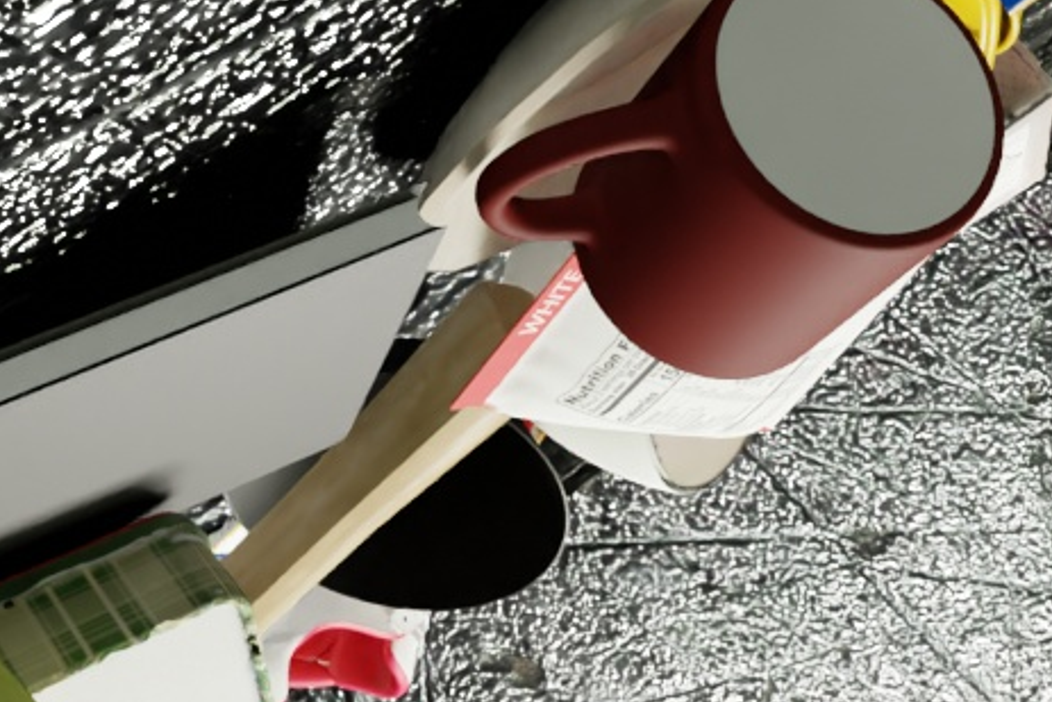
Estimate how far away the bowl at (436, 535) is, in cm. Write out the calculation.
Endpoints: (243, 527), (554, 468)
Real size ≈ 11.2 cm
Size in pixels = √((554 - 243)² + (527 - 468)²) = 317 px
Focal length ≈ 2080 px
Distance from the camera = focal length × real size / size in pixels = 2080 × 11.2 / 317 = 73.5 cm
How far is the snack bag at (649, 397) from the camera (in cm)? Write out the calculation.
Endpoints: (508, 283), (1039, 160)
Real size ≈ 16.1 cm
Size in pixels = √((1039 - 508)² + (283 - 160)²) = 545 px
Distance from the camera = focal length × real size / size in pixels = 2080 × 16.1 / 545 = 61.4 cm
